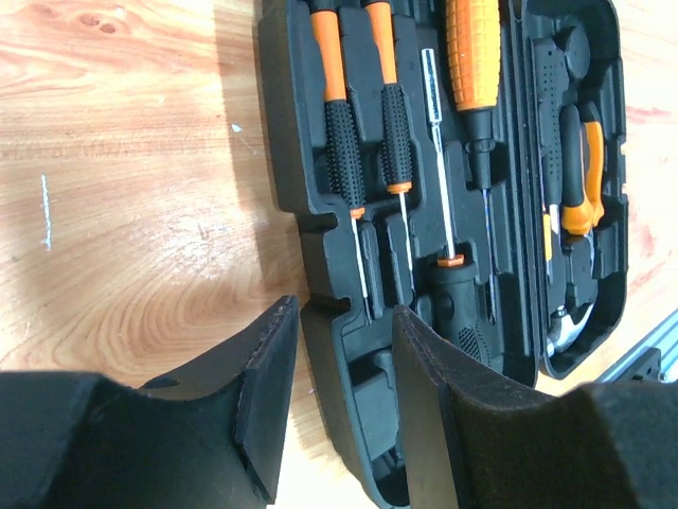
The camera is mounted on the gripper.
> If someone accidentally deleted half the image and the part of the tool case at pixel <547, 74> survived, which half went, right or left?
Left.
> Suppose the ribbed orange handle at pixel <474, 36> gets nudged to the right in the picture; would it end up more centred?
No.
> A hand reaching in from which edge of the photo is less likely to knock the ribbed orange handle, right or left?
Left.
